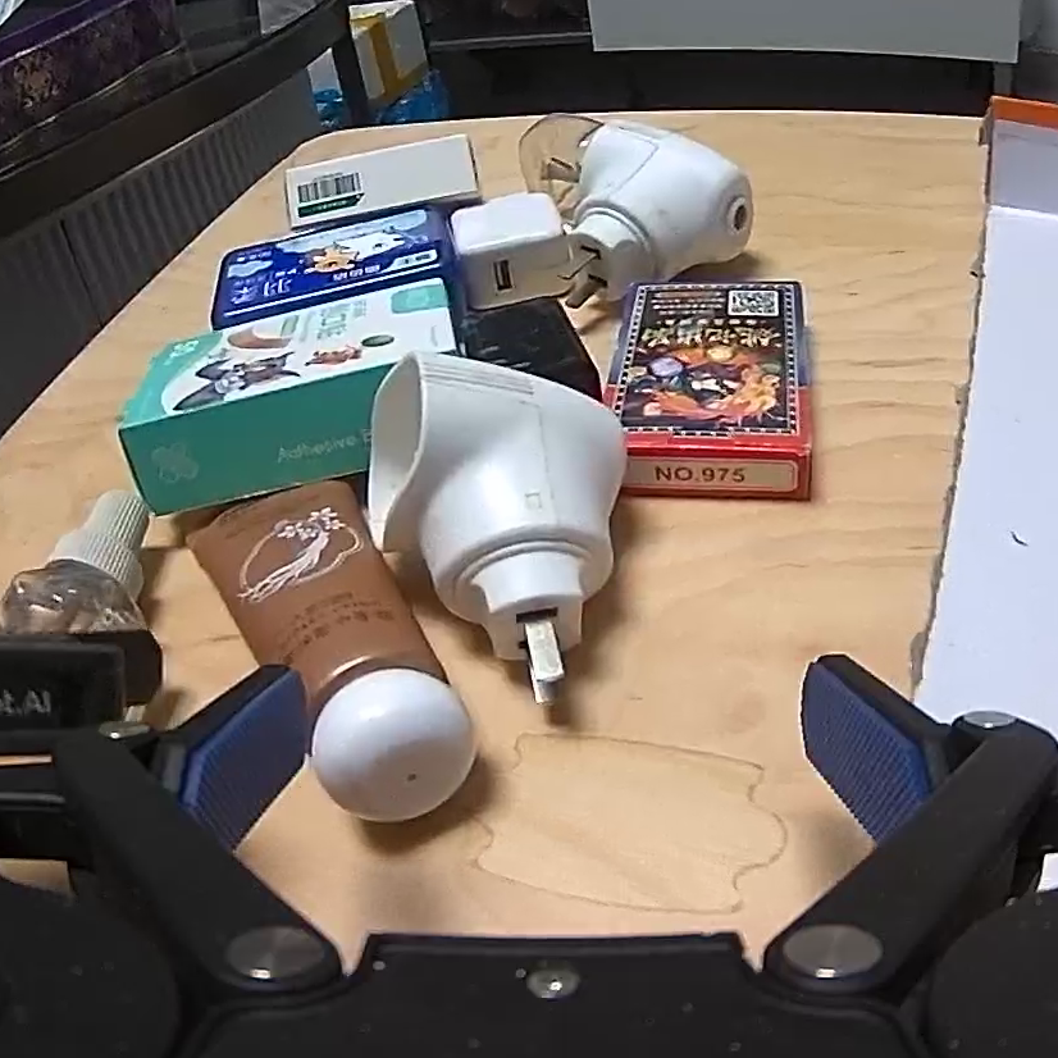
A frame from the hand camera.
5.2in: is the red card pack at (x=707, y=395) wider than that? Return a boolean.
False
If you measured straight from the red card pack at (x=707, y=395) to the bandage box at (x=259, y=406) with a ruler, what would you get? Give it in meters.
~0.124m.
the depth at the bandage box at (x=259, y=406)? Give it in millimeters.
~251mm.
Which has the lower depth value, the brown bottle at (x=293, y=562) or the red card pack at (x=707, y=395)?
The brown bottle.
